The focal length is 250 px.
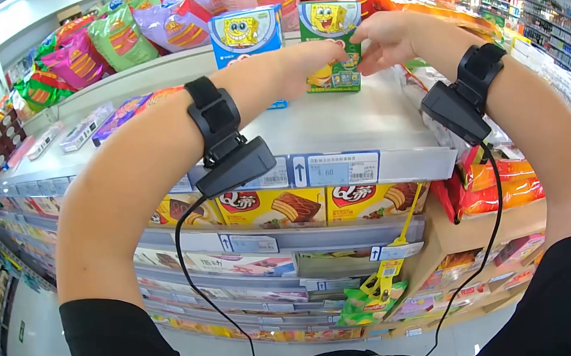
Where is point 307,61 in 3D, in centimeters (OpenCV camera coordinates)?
(2.1, -11.8, 23.6)

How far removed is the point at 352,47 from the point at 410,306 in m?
0.63

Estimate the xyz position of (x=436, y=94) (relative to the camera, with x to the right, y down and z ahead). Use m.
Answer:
(0.139, -0.079, 0.194)

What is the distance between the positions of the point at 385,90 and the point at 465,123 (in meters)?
0.23

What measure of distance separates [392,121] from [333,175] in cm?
13.3

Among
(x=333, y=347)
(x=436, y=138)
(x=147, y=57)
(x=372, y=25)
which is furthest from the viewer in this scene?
(x=333, y=347)

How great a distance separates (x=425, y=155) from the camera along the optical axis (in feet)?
0.84

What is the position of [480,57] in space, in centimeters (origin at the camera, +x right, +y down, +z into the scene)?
(16.6, -10.7, 15.0)

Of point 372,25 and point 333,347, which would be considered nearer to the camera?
point 372,25

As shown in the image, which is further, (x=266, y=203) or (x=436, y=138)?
(x=266, y=203)

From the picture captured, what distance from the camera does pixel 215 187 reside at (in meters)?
0.20

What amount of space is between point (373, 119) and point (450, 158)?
0.398 ft

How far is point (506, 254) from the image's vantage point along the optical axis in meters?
0.43

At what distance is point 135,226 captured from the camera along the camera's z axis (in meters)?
0.15

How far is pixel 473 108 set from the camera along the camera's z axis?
177 millimetres

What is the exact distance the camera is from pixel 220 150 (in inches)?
8.18

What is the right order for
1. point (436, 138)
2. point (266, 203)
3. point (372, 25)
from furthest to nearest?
point (266, 203), point (436, 138), point (372, 25)

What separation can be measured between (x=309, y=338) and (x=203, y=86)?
4.038 feet

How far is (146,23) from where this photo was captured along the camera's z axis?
48.2cm

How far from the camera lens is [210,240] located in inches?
15.77

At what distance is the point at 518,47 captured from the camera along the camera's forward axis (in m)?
2.05

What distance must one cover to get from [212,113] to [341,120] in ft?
0.68

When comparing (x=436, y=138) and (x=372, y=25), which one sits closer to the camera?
(x=372, y=25)
